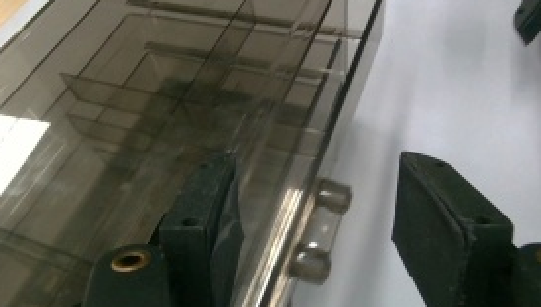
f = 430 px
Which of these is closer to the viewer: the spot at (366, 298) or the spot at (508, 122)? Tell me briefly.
The spot at (366, 298) is the nearer one.
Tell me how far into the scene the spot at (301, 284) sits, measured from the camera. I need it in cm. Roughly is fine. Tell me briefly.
I'd say 21 cm.
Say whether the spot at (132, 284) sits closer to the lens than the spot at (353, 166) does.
Yes.
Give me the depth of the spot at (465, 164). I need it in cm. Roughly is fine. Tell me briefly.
Around 24 cm.
